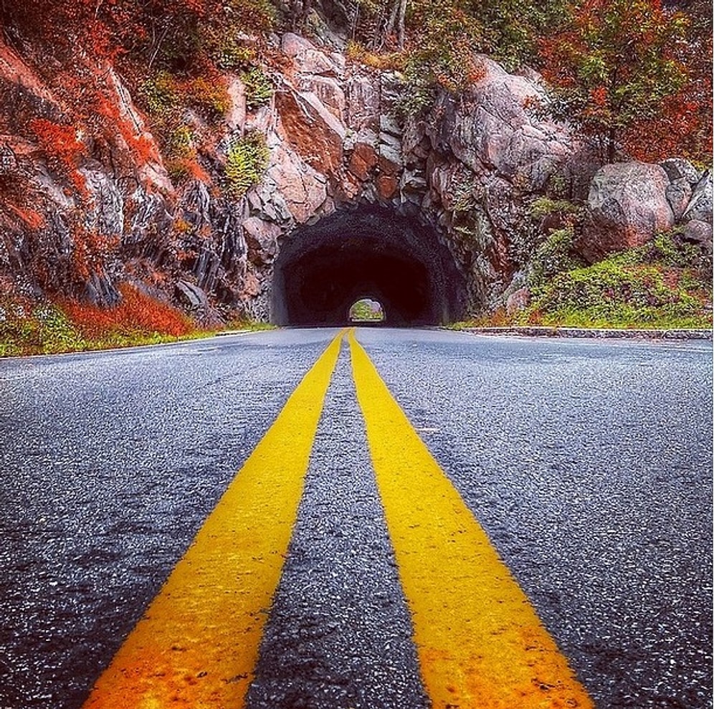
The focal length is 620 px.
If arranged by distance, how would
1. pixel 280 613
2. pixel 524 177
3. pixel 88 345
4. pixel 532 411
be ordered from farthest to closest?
pixel 524 177 > pixel 88 345 > pixel 532 411 > pixel 280 613

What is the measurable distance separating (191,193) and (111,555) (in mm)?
17405

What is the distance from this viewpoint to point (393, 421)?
2.90 m

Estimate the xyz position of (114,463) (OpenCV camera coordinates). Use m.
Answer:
(-0.87, 0.39, 2.21)

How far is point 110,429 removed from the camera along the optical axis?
2768mm

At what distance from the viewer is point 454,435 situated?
8.64 ft

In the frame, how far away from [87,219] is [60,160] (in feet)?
3.96

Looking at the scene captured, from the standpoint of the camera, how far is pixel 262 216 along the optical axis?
22234mm

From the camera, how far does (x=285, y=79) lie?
74.3 feet

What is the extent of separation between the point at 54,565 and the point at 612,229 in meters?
16.0

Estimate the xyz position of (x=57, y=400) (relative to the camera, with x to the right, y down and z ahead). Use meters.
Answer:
(-1.75, 0.27, 3.64)

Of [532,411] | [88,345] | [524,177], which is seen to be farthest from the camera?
[524,177]

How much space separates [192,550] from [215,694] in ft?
1.85

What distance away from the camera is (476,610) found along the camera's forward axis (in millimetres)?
1132

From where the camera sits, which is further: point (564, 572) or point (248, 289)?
point (248, 289)

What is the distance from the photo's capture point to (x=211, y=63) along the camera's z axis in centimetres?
2050

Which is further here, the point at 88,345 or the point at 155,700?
the point at 88,345

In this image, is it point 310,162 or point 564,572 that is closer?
point 564,572

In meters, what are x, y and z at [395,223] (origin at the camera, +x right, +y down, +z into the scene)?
(1.65, -5.63, 26.64)

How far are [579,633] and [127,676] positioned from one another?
0.75m

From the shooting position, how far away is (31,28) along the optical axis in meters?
12.3

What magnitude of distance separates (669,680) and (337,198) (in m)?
24.1

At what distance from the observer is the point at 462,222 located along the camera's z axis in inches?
841
